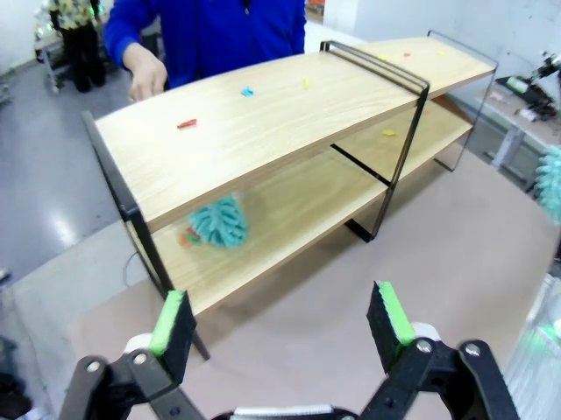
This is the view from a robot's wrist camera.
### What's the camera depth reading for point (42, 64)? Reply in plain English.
3.79 metres.

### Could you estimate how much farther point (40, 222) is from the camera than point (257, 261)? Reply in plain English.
1.29 metres behind.

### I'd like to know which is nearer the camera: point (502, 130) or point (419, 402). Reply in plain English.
Point (419, 402) is nearer.

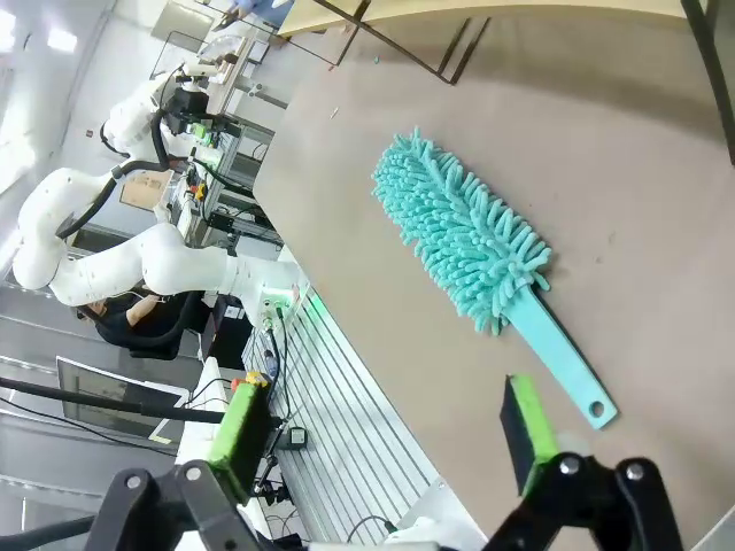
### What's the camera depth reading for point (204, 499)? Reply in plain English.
0.08 metres.

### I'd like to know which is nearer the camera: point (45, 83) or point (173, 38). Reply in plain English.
Point (45, 83) is nearer.

